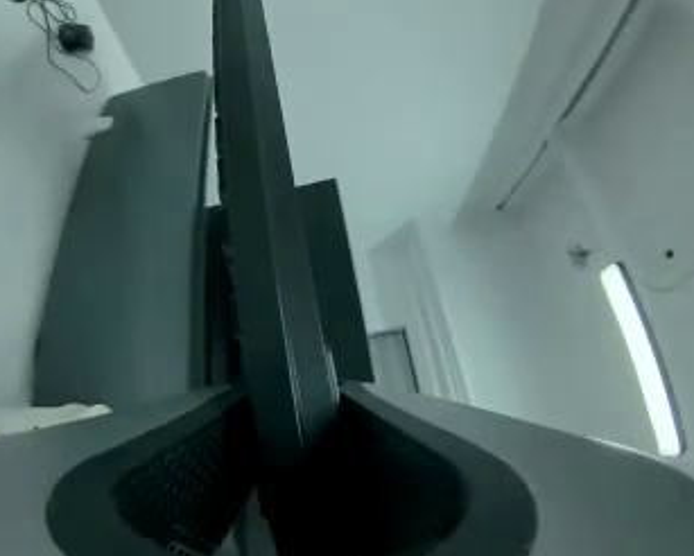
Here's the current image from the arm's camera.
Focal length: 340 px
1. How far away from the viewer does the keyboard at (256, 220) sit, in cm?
10.5
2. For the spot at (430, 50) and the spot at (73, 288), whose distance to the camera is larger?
spot at (430, 50)
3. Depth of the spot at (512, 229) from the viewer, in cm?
360.7
